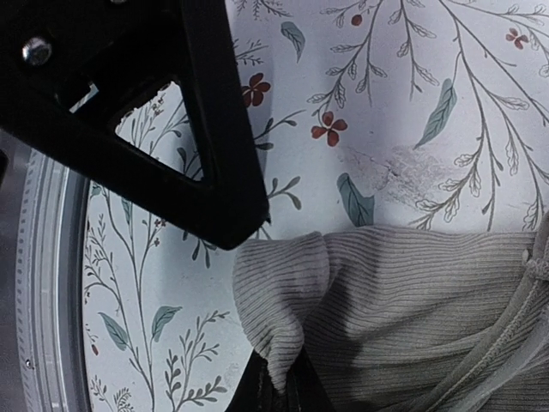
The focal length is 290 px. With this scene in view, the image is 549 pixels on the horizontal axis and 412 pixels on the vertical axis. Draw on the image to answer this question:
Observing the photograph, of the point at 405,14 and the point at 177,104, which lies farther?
the point at 177,104

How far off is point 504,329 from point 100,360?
8.56 inches

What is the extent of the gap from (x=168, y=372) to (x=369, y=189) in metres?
0.131

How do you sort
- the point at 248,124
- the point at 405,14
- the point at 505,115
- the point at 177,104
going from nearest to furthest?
1. the point at 248,124
2. the point at 505,115
3. the point at 405,14
4. the point at 177,104

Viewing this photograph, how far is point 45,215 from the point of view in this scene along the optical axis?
21.3 cm

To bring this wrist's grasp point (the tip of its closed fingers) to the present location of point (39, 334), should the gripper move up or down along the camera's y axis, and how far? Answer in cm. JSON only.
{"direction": "down", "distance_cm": 7.0}

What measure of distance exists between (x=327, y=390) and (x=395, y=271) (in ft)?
0.165

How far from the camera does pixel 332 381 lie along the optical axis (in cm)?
9.2

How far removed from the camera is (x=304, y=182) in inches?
4.61

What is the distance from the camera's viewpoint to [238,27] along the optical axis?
154 mm

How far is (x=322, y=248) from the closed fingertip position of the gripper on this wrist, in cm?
4.0

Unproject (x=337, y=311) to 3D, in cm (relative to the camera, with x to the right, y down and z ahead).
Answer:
(2.1, 3.7, 9.4)

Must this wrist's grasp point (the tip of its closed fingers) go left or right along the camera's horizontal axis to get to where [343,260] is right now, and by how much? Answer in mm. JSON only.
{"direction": "right", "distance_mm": 22}

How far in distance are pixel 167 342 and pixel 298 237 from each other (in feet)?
0.295

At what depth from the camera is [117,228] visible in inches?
6.35

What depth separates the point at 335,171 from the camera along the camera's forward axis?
0.369 ft

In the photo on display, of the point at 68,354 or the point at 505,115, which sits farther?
the point at 68,354

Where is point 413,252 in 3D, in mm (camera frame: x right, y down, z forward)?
(47, 17, 92)

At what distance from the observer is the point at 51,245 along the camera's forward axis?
0.199 metres

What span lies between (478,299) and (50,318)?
0.956ft

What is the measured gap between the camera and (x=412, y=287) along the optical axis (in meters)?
0.087

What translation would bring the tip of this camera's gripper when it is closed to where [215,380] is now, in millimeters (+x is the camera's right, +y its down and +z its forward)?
(-29, 29, 22)

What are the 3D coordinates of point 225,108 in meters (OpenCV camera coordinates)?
(-0.011, -0.021, 0.061)

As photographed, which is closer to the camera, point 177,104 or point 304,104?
point 304,104

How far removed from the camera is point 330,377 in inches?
3.64

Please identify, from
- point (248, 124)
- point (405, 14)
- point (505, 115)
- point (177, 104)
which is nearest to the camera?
point (248, 124)

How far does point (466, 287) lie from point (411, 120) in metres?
0.065
